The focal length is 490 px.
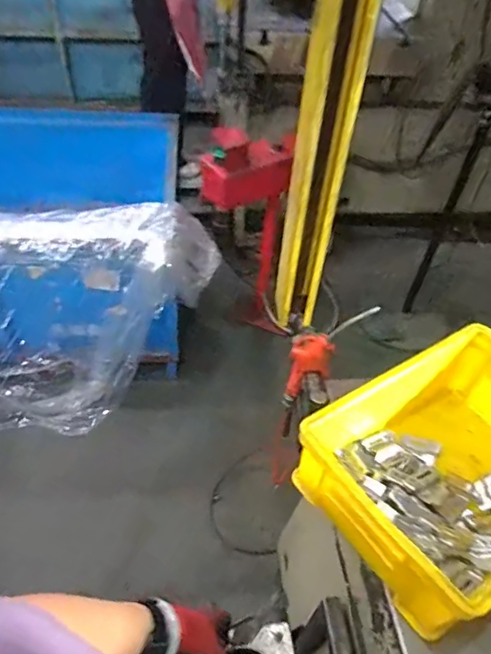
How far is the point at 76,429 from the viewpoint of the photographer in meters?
1.865

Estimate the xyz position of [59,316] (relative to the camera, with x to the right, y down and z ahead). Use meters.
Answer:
(-0.677, -0.028, 1.778)

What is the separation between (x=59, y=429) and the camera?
6.074 ft

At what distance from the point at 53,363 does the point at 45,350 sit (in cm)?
6.4

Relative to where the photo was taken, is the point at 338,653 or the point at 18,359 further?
the point at 18,359

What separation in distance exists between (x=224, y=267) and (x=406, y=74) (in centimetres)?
114.1

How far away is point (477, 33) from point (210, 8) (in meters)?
1.198

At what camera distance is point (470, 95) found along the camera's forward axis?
1779 millimetres

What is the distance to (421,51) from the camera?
2.177 metres

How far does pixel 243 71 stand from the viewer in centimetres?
224.3

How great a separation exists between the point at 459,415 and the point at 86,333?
1.435 metres

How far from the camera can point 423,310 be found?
2.374 metres

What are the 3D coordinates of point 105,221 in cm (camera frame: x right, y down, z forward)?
(-44.5, -32.2, 160.3)

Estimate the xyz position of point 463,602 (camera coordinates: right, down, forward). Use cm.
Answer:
(20.0, 25.3, 41.9)

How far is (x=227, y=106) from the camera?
95.08 inches

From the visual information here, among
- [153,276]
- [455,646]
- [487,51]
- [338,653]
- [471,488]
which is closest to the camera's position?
[455,646]

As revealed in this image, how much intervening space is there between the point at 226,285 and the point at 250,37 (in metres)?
1.065

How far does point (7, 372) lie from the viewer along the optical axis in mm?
1786

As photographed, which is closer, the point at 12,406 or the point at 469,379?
the point at 469,379

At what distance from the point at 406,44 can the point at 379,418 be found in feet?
6.581

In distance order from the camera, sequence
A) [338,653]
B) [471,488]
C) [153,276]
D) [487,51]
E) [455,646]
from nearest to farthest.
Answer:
[455,646] → [471,488] → [338,653] → [153,276] → [487,51]

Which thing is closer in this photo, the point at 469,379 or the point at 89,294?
the point at 469,379

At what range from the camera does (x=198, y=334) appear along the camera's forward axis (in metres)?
2.681
